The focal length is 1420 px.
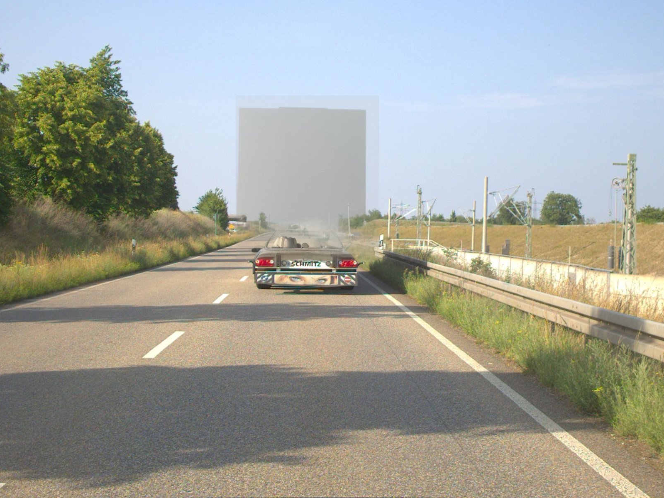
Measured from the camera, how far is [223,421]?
1110cm

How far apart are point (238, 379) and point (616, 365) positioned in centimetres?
418

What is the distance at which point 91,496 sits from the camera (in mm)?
8073

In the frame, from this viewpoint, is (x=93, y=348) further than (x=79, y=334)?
No

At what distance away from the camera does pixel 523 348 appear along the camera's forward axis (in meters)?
15.8

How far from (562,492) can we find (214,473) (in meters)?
2.14

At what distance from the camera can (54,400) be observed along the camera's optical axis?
40.4ft

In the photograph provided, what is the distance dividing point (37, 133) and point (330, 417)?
50.8 m

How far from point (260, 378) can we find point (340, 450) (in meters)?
4.60

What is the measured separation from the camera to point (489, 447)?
10059 mm

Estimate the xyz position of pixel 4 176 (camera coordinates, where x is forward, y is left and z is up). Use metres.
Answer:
(47.38, 10.93, 2.39)

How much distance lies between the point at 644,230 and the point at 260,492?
6480 centimetres

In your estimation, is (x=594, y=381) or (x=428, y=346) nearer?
(x=594, y=381)

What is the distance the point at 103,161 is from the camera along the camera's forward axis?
6112 centimetres

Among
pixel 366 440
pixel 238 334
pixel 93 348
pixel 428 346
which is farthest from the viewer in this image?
pixel 238 334

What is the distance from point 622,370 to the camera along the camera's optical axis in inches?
448

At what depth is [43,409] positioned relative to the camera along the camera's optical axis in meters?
11.7

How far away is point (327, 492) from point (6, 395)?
5.19 metres

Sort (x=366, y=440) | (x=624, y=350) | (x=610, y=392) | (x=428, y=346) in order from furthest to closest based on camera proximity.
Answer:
(x=428, y=346)
(x=624, y=350)
(x=610, y=392)
(x=366, y=440)

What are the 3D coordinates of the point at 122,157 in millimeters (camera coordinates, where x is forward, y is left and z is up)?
(62333, 9201, 3976)

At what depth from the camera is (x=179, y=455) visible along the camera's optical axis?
9.58 meters

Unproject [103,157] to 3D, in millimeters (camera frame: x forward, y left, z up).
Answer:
(61640, 9907, 3950)

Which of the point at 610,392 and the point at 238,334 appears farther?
the point at 238,334
